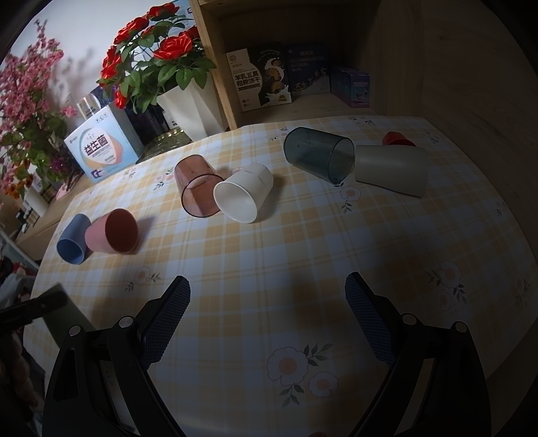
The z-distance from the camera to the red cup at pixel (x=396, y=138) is 266 mm.
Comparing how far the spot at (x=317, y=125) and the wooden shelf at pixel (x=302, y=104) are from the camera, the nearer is the spot at (x=317, y=125).
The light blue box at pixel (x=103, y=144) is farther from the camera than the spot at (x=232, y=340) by 323 mm.
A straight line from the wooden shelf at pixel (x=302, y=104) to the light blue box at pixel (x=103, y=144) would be 683 mm long.
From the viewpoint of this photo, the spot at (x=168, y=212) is 331 mm away.
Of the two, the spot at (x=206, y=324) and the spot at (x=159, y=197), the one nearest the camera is the spot at (x=206, y=324).
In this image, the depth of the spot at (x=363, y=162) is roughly 253 mm.
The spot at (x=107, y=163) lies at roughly 568 mm from the camera.
